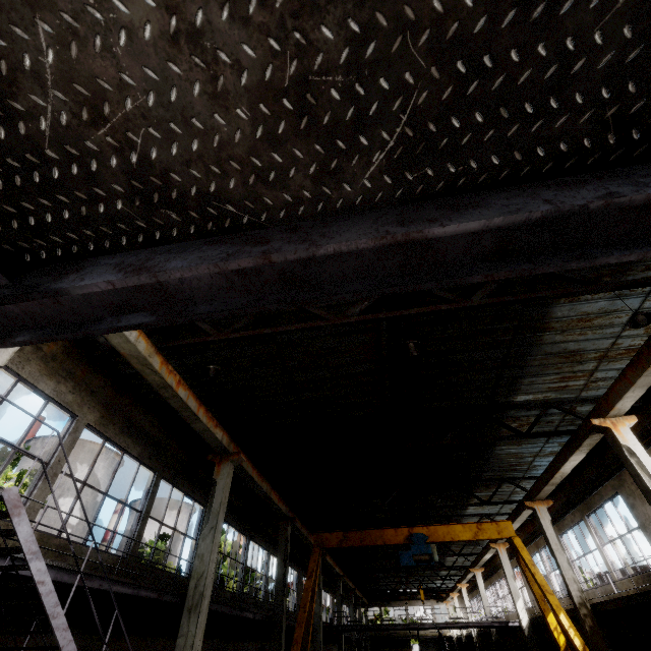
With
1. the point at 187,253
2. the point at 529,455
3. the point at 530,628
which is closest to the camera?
the point at 187,253

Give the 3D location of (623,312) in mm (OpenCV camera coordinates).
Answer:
(8405, -359, 9195)

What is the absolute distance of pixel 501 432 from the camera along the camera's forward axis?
14.4 m

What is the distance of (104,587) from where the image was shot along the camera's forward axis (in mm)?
6398

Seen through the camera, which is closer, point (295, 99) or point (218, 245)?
point (295, 99)

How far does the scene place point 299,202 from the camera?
108cm

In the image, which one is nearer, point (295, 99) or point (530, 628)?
point (295, 99)

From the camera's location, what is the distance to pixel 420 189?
3.46ft

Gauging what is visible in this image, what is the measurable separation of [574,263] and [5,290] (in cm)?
195

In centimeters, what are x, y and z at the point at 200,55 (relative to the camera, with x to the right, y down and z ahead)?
(-31, -67, 81)

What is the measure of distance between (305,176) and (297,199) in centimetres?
8

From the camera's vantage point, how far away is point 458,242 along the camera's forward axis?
1.07 m

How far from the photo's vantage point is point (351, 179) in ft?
3.37

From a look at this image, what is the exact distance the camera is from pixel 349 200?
108 centimetres

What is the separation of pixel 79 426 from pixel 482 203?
37.0ft

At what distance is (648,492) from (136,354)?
44.2ft

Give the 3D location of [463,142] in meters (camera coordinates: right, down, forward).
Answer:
(0.41, -0.54, 0.96)

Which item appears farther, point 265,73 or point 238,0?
point 265,73

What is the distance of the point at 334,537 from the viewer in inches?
625

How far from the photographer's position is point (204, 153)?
3.17ft

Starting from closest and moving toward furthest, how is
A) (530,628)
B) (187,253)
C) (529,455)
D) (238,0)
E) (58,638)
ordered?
(238,0), (187,253), (58,638), (529,455), (530,628)

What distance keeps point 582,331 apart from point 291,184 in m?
11.7

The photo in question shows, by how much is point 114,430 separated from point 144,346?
14.7ft
